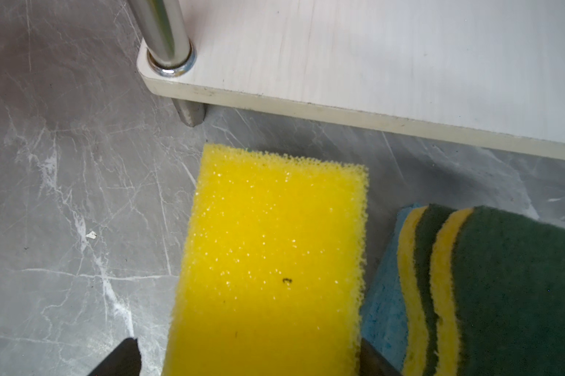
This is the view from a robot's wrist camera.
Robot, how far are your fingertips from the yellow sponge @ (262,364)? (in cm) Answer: Estimated at 0.9 cm.
